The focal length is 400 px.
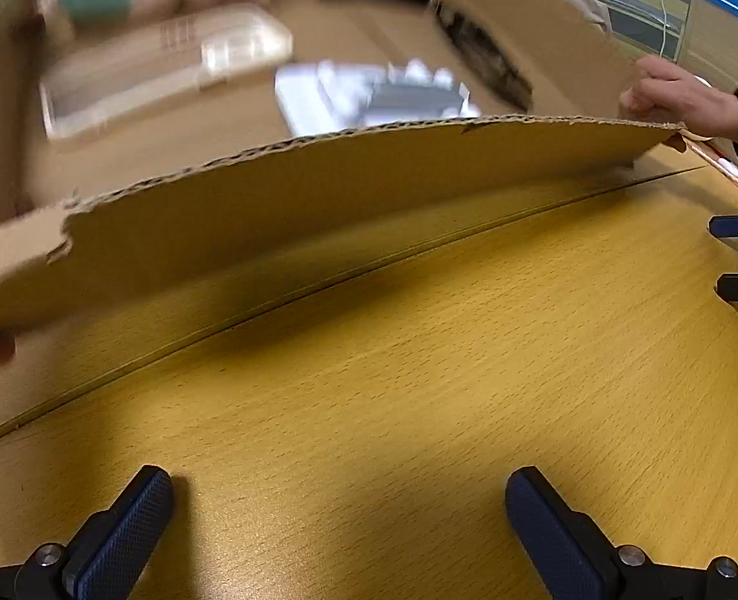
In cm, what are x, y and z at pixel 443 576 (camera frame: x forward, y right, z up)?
(9.7, 2.4, -8.1)

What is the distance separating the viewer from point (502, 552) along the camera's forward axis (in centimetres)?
10.2

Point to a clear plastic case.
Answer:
[172,70]

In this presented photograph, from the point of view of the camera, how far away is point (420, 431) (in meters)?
0.126

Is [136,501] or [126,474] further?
[126,474]

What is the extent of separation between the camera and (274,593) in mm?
90

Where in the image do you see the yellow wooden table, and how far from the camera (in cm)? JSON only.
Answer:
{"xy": [411, 426], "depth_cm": 12.7}

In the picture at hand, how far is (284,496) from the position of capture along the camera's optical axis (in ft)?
0.357

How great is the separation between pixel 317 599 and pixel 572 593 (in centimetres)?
7.1

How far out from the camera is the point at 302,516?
10.6 cm

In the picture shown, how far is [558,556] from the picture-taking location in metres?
0.071

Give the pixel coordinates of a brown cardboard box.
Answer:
(321, 199)

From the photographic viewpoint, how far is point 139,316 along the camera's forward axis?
5.44 inches

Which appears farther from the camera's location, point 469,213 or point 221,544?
point 469,213

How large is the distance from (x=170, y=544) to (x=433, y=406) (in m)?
0.099

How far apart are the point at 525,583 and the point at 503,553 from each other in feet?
0.044

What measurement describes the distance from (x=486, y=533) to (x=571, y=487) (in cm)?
3.7

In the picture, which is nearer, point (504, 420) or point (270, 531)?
point (270, 531)

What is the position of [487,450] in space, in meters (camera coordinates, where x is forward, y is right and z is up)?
(0.124, 0.041, -0.050)

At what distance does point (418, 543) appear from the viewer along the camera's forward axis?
0.103 metres
